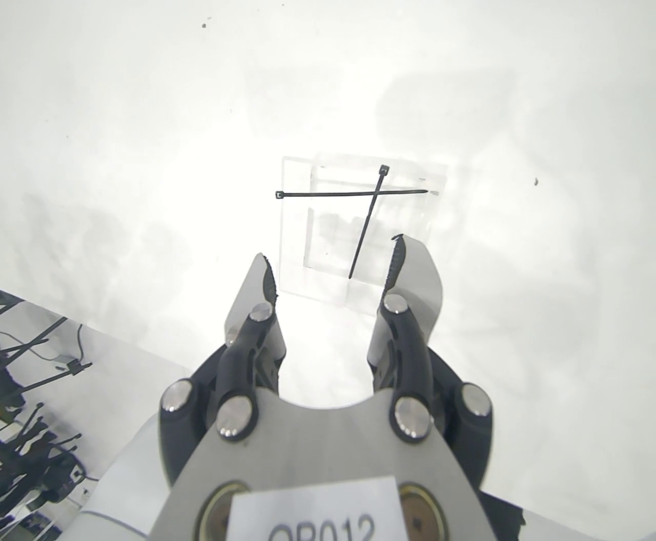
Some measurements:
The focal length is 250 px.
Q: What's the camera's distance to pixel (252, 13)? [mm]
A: The camera is separated from pixel (252, 13) by 150 millimeters.
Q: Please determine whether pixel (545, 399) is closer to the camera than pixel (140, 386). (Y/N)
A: Y
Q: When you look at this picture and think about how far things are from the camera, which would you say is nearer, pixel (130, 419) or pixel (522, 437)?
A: Looking at pixel (130, 419) and pixel (522, 437), what sits nearer the lens is pixel (522, 437).
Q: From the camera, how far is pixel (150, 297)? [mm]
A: Relative to the camera, pixel (150, 297) sits at a depth of 284 millimeters.
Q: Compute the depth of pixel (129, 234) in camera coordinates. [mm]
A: The distance from the camera to pixel (129, 234) is 257 millimeters.
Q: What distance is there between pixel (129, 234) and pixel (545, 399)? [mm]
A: The real-world distance between pixel (129, 234) and pixel (545, 399) is approximately 428 millimeters.
